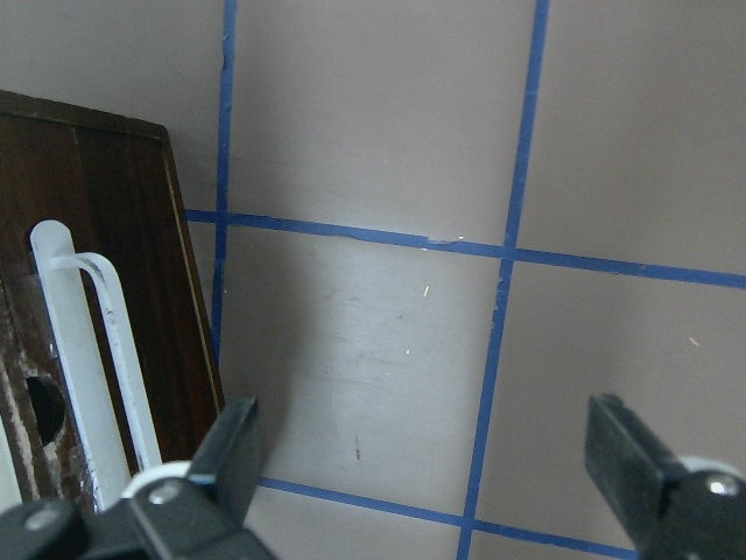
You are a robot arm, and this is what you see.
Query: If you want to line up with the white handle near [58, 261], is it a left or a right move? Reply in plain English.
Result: The white handle near [58, 261] is positioned to the gripper's left.
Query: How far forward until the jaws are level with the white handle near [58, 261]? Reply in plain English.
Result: The approach-axis offset between the TCP and the white handle near [58, 261] is 14.6 centimetres.
